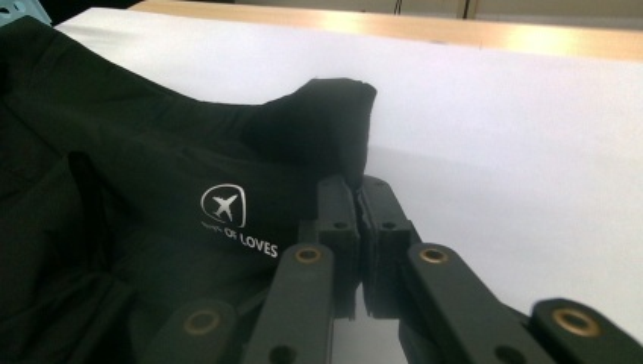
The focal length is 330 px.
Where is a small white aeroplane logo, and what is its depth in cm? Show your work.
Pixel: (223, 197)
Endpoints: (222, 185), (222, 222)
Span in pixels = 222 − 185 = 37 px
Real span ≈ 1.8 cm
Depth = focal length × real span ÷ span in pixels = 330 × 1.8 ÷ 37 = 16.1 cm
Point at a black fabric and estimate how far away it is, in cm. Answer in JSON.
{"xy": [131, 160], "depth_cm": 18.4}
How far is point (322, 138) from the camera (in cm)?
13.0
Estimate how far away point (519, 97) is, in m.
0.24
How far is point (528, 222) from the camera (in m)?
0.17
